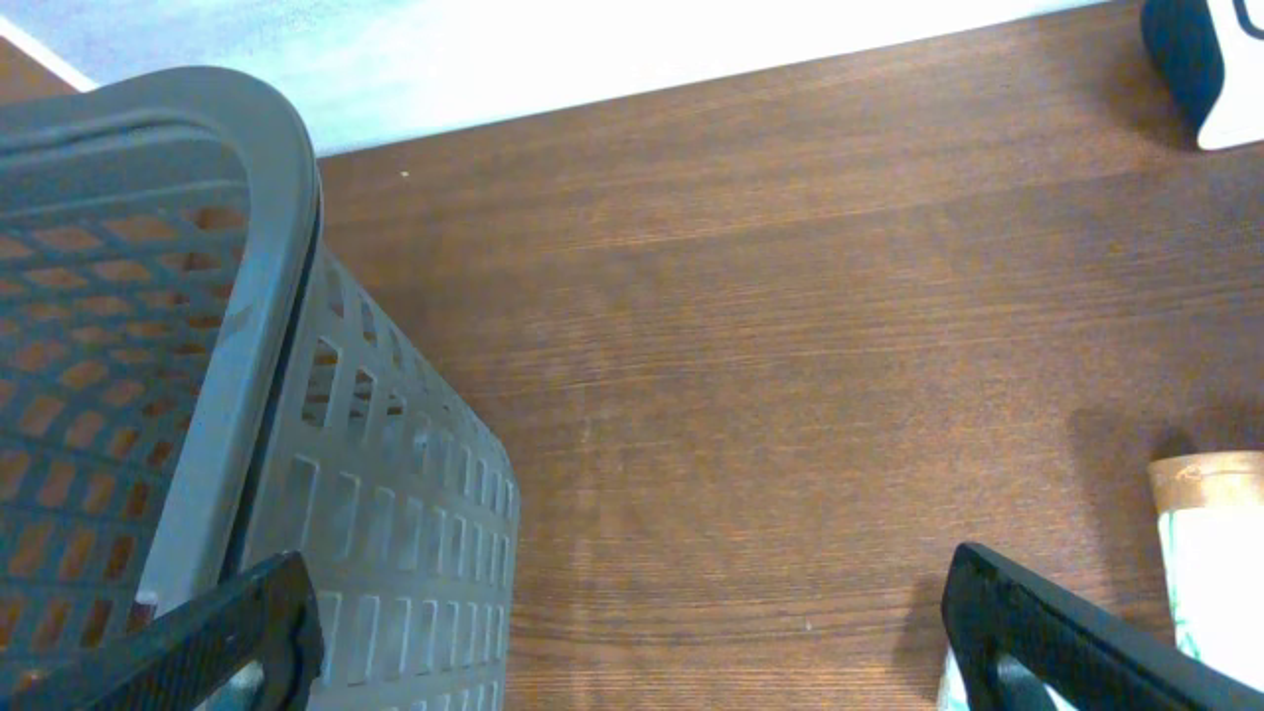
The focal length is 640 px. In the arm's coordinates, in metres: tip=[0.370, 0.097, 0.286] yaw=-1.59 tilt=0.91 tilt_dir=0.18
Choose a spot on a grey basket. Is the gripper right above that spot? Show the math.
Grey basket: pixel (234, 425)
Going straight down, the gripper lands at: (758, 632)
Error right in the image ≈ -0.094 m
Error up in the image ≈ 0.035 m
Image right, in the arm's axes = (cos(yaw), sin(yaw)) = (cos(-1.59), sin(-1.59)) = (-0.019, -1.000)
Image up, in the arm's axes = (-sin(yaw), cos(yaw)) = (1.000, -0.019)
Move = error right · image right + error up · image up = -0.094 · (-0.019, -1.000) + 0.035 · (1.000, -0.019) = (0.037, 0.093) m
Goal = tip + move = (0.370, 0.097) + (0.037, 0.093) = (0.407, 0.190) m
Distance to move = √(0.037² + 0.093²) = 0.100 m
Lined up (within 0.02 m)? 0.100 ≥ 0.02, so no
